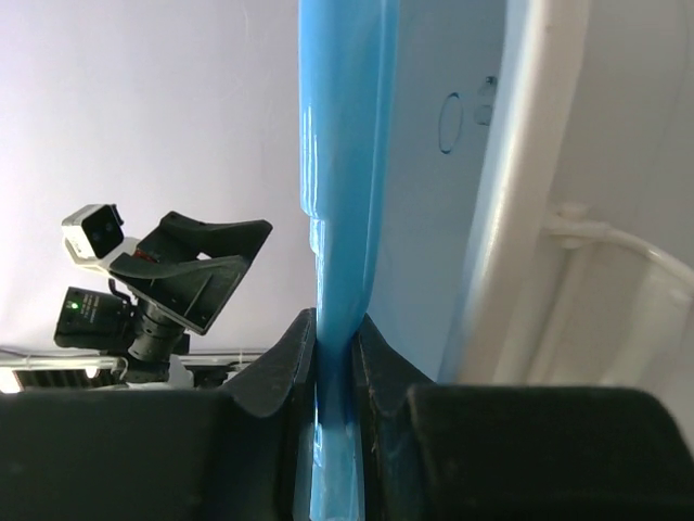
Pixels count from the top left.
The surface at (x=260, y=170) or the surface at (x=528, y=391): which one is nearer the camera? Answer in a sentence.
Between the surface at (x=260, y=170) and the surface at (x=528, y=391), the one closer to the camera is the surface at (x=528, y=391).
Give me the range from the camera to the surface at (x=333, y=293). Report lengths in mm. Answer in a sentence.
The camera sees the surface at (x=333, y=293) at a depth of 108 millimeters.
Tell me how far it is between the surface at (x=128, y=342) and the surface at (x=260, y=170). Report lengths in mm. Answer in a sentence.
The direct distance between the surface at (x=128, y=342) and the surface at (x=260, y=170) works out to 438 millimeters.
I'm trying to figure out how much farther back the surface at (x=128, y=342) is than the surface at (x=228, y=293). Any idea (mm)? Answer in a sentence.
Measured from the camera, the surface at (x=128, y=342) sits behind the surface at (x=228, y=293) by 75 millimeters.
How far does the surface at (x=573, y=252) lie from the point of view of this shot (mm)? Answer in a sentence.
From where the picture was taken, the surface at (x=573, y=252) is about 112 millimeters away.
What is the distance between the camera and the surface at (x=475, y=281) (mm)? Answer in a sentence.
From the lens, the surface at (x=475, y=281) is about 105 millimeters away.
